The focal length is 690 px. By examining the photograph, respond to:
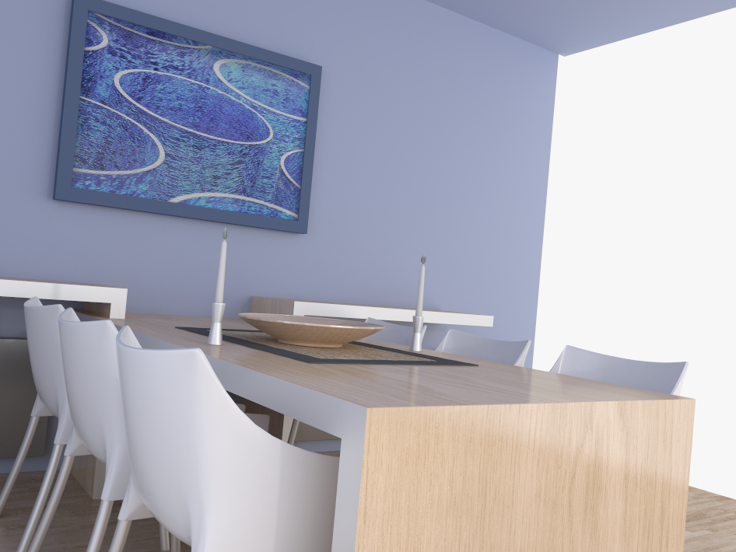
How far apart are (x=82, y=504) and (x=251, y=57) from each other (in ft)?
7.22

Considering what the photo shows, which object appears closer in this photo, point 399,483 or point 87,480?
point 399,483

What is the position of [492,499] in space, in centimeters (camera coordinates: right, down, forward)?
(24, 43, 133)

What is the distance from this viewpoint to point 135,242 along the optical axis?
3232mm

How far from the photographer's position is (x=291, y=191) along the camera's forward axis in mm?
3615

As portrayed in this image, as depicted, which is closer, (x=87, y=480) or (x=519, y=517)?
(x=519, y=517)

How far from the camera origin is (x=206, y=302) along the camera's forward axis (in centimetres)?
344

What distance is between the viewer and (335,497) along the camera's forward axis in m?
1.31

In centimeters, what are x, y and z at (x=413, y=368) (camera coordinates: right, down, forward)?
(12, 25, 186)

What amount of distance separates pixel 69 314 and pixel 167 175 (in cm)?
141

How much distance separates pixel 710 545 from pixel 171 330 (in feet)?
7.63

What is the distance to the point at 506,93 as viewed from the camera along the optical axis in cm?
459

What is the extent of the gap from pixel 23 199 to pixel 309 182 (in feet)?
4.53

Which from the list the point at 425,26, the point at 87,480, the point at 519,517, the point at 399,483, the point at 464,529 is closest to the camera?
the point at 399,483

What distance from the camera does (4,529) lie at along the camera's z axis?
7.64 ft

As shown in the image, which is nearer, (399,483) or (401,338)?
(399,483)

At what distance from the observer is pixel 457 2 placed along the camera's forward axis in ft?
13.7

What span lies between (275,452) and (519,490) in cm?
50

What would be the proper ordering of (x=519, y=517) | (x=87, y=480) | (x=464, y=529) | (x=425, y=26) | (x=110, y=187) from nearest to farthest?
(x=464, y=529) < (x=519, y=517) < (x=87, y=480) < (x=110, y=187) < (x=425, y=26)

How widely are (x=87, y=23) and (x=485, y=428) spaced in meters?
2.64

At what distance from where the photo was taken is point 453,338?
2822mm

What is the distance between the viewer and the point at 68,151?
9.79 ft

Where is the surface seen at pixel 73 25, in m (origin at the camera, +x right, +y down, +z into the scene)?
(-1.27, -1.09, 2.98)
